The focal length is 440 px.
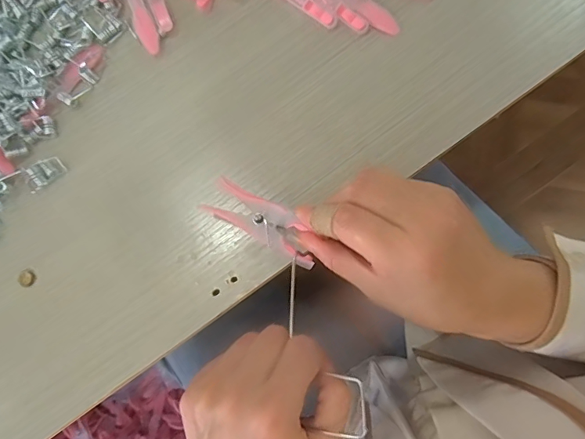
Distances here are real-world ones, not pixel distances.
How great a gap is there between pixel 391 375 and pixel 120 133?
32.1 cm

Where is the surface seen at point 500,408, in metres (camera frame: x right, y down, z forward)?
(0.115, 0.104, 0.246)

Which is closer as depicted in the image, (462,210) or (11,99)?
(462,210)

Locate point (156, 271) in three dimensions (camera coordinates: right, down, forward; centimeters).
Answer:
(-9.2, 3.5, 30.1)

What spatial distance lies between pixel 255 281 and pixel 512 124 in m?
0.971

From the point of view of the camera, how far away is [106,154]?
1.019 ft

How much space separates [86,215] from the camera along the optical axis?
30.8cm

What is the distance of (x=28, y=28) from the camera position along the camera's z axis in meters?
0.324

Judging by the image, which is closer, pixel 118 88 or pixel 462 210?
pixel 462 210

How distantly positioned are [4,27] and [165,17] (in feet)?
0.405

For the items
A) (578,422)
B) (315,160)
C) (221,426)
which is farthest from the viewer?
(315,160)

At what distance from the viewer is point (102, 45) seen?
322 millimetres

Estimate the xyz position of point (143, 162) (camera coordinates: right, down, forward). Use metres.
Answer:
(-0.104, -0.040, 0.308)

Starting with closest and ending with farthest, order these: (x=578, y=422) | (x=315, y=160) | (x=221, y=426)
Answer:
(x=578, y=422) → (x=221, y=426) → (x=315, y=160)

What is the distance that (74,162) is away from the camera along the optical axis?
31.0 centimetres

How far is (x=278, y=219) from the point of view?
273 mm

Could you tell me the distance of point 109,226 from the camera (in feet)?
1.005

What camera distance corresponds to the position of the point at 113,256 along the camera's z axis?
0.304m

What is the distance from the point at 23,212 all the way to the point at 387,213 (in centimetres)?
24.7

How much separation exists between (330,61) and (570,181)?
952mm

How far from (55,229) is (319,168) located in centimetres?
18.6

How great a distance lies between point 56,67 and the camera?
1.028 feet
